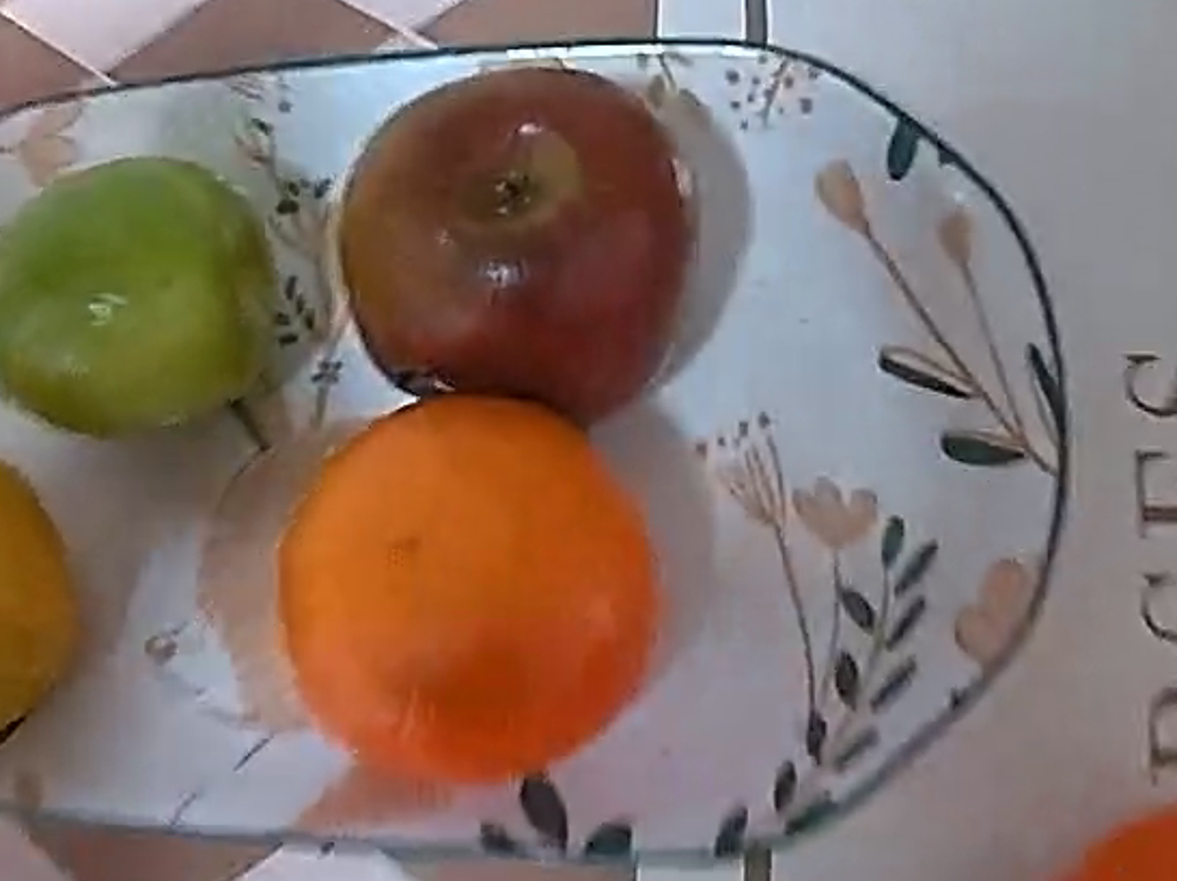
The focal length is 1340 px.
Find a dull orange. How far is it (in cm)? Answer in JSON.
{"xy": [458, 574], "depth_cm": 20.0}
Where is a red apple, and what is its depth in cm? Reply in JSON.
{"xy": [518, 214], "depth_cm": 20.8}
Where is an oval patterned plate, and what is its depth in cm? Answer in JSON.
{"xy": [841, 457], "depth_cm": 24.7}
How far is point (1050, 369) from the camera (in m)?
0.224
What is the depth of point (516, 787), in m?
0.230
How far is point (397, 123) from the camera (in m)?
0.215
